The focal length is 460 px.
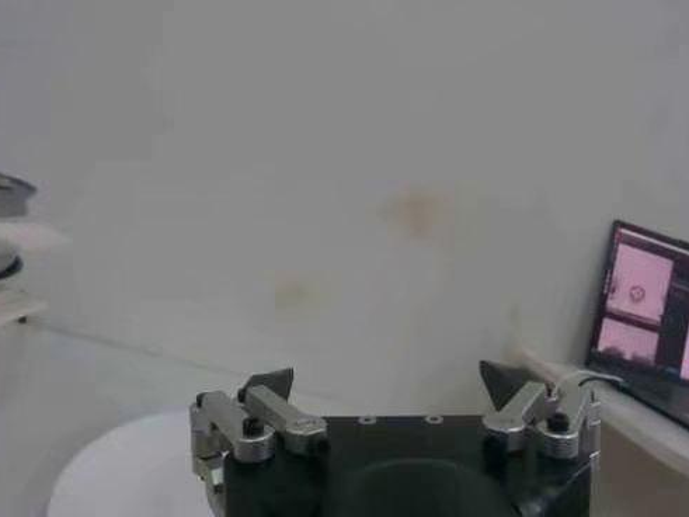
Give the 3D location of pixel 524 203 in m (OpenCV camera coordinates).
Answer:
(0.299, -0.092, 0.755)

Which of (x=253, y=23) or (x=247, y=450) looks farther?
(x=253, y=23)

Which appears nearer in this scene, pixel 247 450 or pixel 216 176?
pixel 247 450

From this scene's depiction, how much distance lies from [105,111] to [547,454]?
75.4cm

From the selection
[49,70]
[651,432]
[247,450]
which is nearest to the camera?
[247,450]

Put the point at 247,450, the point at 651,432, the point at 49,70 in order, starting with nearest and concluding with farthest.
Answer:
the point at 247,450 → the point at 651,432 → the point at 49,70

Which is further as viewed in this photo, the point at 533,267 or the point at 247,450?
the point at 533,267

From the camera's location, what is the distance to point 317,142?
718 millimetres

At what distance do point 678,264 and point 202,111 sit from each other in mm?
839

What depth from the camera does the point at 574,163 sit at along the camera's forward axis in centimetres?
76.1

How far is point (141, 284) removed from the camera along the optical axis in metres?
0.71

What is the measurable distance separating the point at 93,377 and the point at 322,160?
0.43 metres

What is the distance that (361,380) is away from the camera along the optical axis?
74.7 centimetres

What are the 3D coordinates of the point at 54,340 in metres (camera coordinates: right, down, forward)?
(-0.403, 0.114, 0.657)

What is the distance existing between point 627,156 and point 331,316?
0.57 meters

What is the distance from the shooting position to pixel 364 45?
2.354 ft

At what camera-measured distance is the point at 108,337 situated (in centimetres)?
70.3

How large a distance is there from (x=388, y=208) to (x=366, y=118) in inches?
5.62

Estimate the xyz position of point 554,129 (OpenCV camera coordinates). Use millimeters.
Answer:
(351, -214, 754)

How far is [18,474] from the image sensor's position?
388 mm

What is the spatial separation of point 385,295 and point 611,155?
1.499ft

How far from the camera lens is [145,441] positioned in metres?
0.45

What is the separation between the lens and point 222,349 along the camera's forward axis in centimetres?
72.3
